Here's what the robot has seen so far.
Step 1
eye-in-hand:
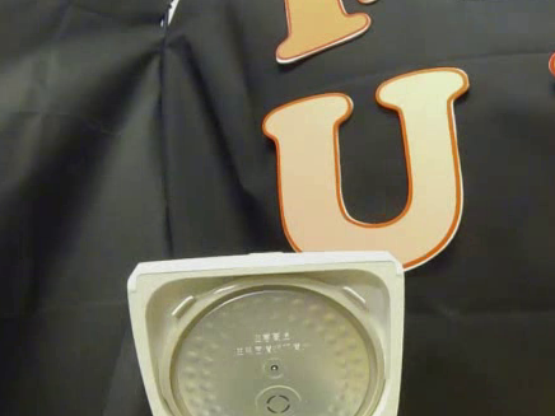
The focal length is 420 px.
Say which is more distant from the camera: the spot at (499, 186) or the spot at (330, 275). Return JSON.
{"answer": "spot at (499, 186)"}
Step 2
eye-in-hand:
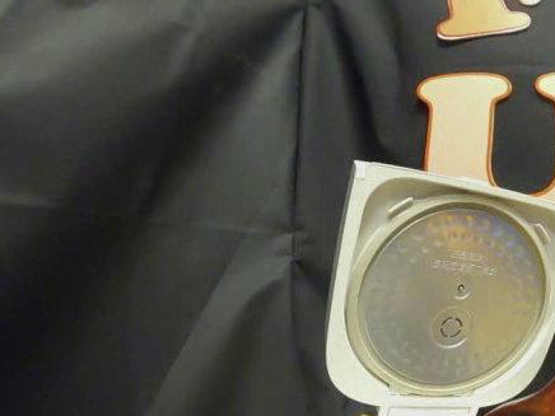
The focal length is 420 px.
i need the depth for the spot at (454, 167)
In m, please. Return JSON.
{"answer_m": 0.603}
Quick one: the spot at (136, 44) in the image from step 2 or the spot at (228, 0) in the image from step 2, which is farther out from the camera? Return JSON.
{"answer": "spot at (228, 0) in the image from step 2"}
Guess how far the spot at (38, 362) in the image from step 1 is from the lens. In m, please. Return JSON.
{"answer_m": 0.541}
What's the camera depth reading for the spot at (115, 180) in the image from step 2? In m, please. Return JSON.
{"answer_m": 0.566}
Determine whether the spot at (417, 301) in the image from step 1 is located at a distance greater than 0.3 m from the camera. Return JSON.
{"answer": true}
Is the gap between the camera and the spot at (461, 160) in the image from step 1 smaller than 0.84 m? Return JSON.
{"answer": true}
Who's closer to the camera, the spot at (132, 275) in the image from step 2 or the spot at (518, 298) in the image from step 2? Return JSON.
{"answer": "spot at (518, 298) in the image from step 2"}
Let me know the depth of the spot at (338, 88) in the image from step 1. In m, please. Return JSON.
{"answer_m": 0.625}
